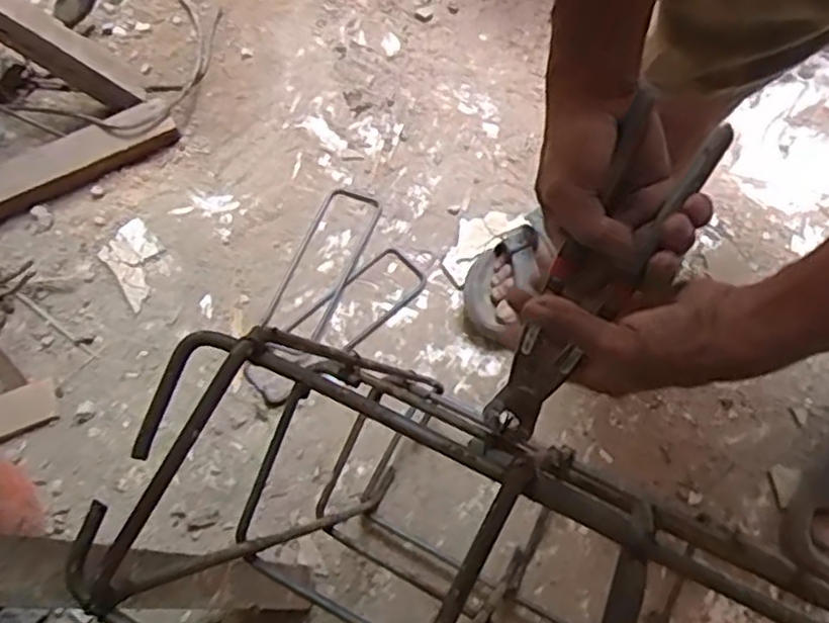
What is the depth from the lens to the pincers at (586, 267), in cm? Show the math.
Opposite edges: (729, 125), (492, 430)
Physical size across the view: about 23.1 cm
Size in pixels = sqrt((729 - 492)^2 + (430 - 125)^2) = 386 px
Focal length: about 730 px
Distance = focal length * physical size / size in pixels = 730 * 23.1 / 386 = 43.7 cm
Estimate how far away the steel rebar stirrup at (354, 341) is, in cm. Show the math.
Opposite edges: (255, 390), (411, 263)
Physical size across the view: about 24.4 cm
Size in pixels = sqrt((411 - 255)^2 + (390 - 263)^2) = 201 px
Distance = focal length * physical size / size in pixels = 730 * 24.4 / 201 = 88.6 cm
